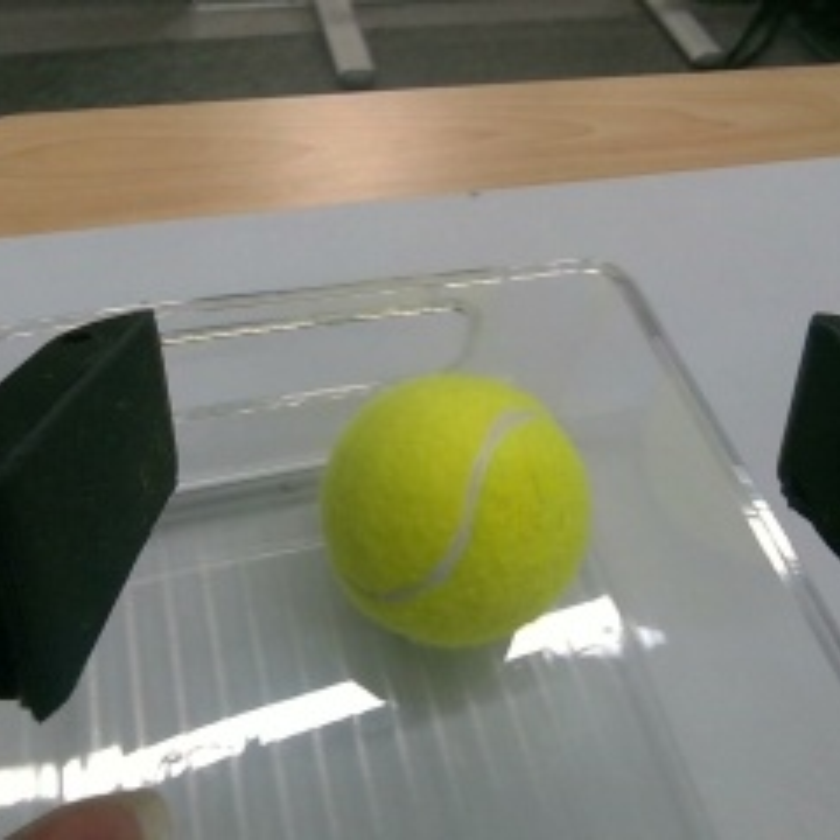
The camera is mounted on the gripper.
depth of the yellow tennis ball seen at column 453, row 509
roughly 16.7 centimetres

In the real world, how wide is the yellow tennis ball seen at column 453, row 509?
roughly 6.3 centimetres

